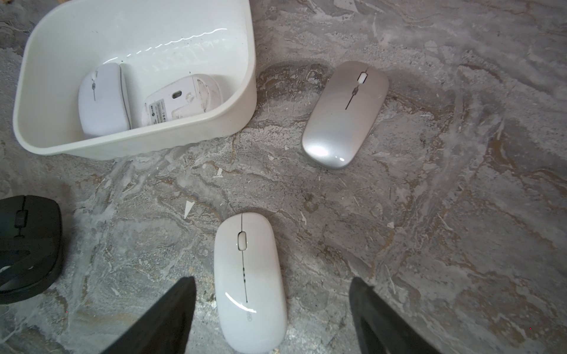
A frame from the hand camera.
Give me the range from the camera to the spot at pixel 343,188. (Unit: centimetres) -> 20.1 cm or so.
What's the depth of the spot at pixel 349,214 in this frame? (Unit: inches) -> It's roughly 7.7 in from the lens.
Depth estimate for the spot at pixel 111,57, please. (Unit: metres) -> 0.268 m, roughly.
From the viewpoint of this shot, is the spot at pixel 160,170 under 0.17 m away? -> No.
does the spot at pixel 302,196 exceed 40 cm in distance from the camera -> No.
